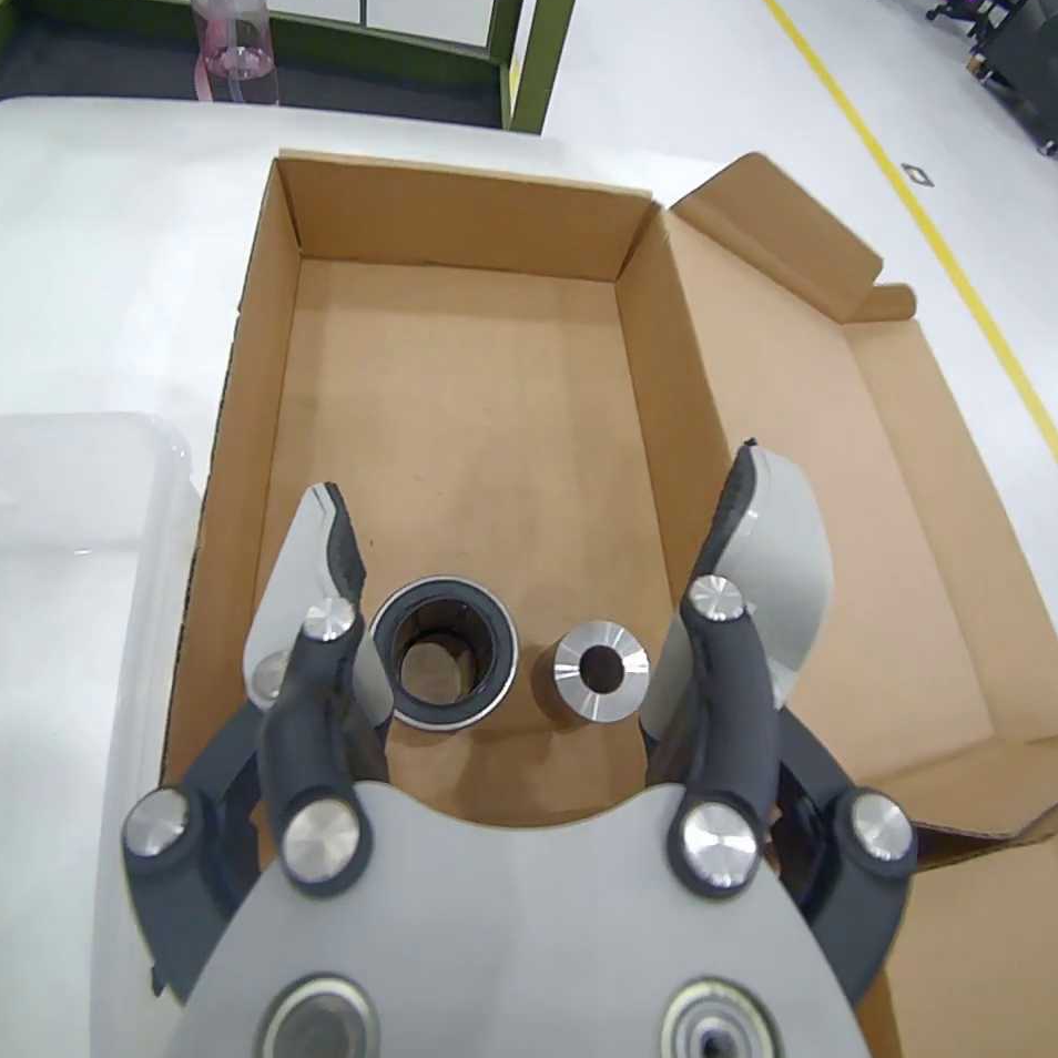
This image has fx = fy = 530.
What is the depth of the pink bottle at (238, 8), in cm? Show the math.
True span ~ 7.8 cm
Endpoints: (192, 13), (267, 6)
Apparent span = sqrt((267 - 192)**2 + (13 - 6)**2) = 75 px
Distance = focal length * true span / apparent span = 530 * 7.8 / 75 = 55.1 cm
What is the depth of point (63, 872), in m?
0.188
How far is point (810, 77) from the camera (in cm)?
199.1
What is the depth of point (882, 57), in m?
2.322
